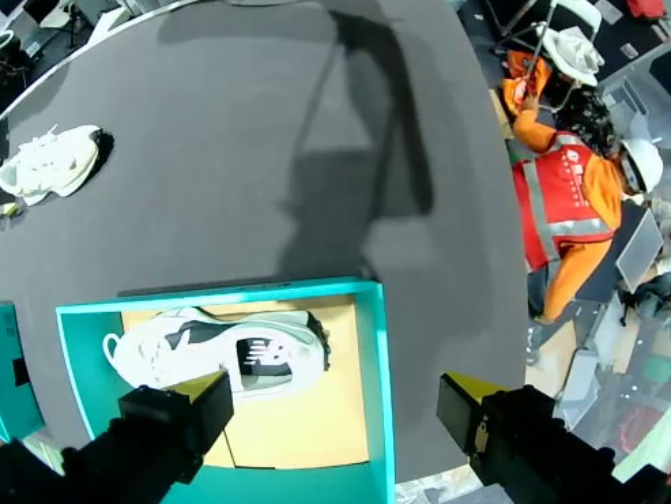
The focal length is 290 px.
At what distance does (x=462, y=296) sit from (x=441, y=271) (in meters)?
0.050

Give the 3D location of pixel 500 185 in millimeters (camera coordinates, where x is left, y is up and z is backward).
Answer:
(-262, 111, -401)

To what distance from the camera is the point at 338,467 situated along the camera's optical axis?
0.345m

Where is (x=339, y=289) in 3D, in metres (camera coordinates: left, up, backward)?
(-0.003, -0.031, -0.236)

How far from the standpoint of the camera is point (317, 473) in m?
0.333

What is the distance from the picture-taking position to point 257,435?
0.346 metres

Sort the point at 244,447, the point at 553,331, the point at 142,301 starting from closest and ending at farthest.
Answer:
the point at 142,301
the point at 244,447
the point at 553,331

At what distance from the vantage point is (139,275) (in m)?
0.356

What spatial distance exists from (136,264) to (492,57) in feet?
6.699

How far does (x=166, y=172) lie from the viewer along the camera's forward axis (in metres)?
0.368

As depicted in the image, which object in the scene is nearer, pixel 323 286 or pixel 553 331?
pixel 323 286

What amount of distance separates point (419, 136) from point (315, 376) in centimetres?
35.6

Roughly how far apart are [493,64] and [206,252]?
1.908m

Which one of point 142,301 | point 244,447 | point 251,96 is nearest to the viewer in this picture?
point 142,301

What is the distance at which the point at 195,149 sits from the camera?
1.224ft

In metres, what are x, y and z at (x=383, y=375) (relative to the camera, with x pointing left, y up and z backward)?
(-0.041, -0.107, -0.234)

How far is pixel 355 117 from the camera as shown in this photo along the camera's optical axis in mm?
390

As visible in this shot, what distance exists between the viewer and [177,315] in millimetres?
316

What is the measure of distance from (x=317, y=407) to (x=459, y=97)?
0.535 metres

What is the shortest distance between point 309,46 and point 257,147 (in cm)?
20.8

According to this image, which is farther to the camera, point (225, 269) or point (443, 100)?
point (443, 100)

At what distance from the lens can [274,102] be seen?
0.384 m

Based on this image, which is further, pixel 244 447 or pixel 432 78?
pixel 432 78
